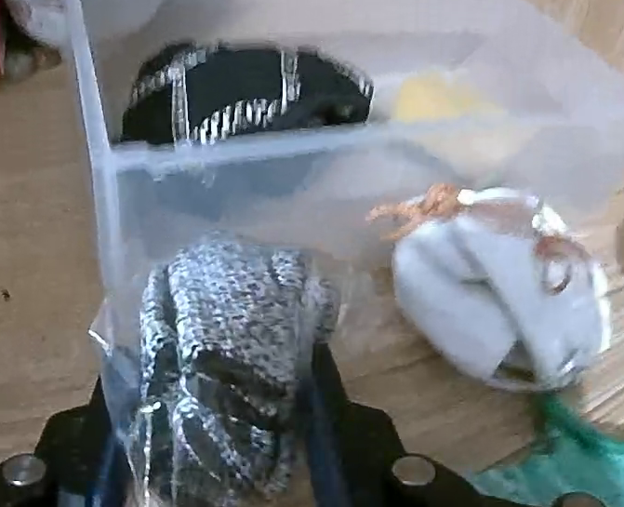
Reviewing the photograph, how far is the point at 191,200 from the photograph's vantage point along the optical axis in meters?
0.157

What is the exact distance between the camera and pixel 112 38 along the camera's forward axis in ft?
0.872

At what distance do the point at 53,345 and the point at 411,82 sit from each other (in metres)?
0.209

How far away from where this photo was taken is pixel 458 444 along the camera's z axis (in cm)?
18.5

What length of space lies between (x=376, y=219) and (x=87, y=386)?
0.114 meters

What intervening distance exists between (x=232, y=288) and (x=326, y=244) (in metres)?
0.091

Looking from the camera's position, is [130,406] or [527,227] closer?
[130,406]

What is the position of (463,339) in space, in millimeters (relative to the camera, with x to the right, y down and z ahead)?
(50, 28, 181)

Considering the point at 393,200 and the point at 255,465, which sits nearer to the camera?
the point at 255,465

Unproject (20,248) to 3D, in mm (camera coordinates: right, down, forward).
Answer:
(-113, -1, 204)

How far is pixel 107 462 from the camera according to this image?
3.17 inches

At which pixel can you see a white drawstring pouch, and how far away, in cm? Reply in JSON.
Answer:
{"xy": [491, 298], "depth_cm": 17.6}

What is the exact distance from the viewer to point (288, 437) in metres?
0.102

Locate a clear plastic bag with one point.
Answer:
[221,363]

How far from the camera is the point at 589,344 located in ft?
0.538

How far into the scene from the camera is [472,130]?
184 millimetres

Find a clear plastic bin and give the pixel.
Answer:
(110,177)

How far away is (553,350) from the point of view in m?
0.165

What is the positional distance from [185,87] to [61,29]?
0.107 meters

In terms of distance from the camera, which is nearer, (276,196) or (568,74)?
(276,196)
